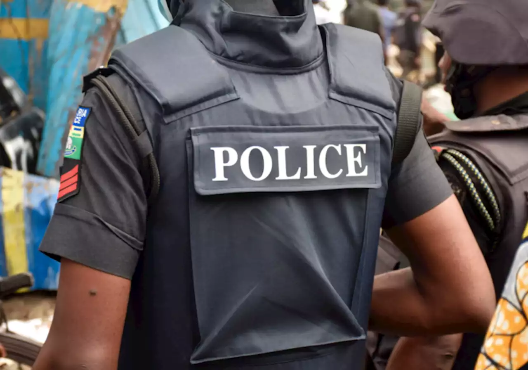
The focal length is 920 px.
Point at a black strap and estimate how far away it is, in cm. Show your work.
Pixel: (128, 123)
Edge pixels: (102, 68), (159, 190)
Apparent size = √((159 − 102)² + (190 − 68)²) = 135 px
Actual size ≈ 18.4 cm
Distance = focal length × actual size ÷ apparent size = 920 × 18.4 ÷ 135 = 125.4 cm
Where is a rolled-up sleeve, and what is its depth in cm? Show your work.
Pixel: (102, 200)
Edge pixels: (97, 268), (99, 93)
Apparent size = √((99 − 97)² + (268 − 93)²) = 175 px
Actual size ≈ 23.8 cm
Distance = focal length × actual size ÷ apparent size = 920 × 23.8 ÷ 175 = 125.1 cm
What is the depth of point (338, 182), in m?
1.359
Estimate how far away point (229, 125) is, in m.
1.299
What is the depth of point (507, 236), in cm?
162.9
